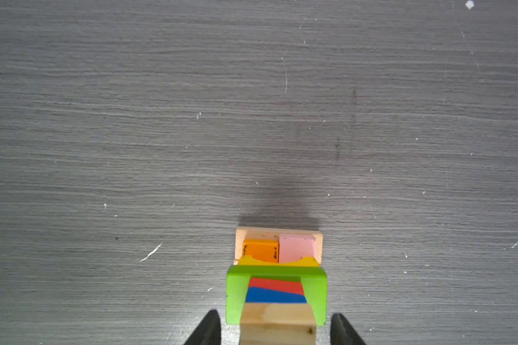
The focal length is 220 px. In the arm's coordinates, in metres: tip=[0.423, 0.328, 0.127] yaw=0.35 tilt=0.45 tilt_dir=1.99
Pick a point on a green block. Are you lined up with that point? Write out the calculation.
Green block: at (312, 276)
Going straight down, the gripper lands at: (273, 323)
Gap right in the image ~ 0.021 m
Gap up in the image ~ 0.006 m
Image right, in the arm's axes = (cos(yaw), sin(yaw)) = (cos(0.35), sin(0.35)) = (0.939, 0.343)
Image up, in the arm's axes = (-sin(yaw), cos(yaw)) = (-0.343, 0.939)
Move = gap right * image right + gap up * image up = 0.021 * (0.939, 0.343) + 0.006 * (-0.343, 0.939) = (0.018, 0.013) m
Target = tip + move = (0.423, 0.328) + (0.018, 0.013) = (0.441, 0.341) m
Length of the move = sqrt(0.018**2 + 0.013**2) = 0.022 m
Lined up (within 0.02 m)? 0.022 >= 0.02, so no
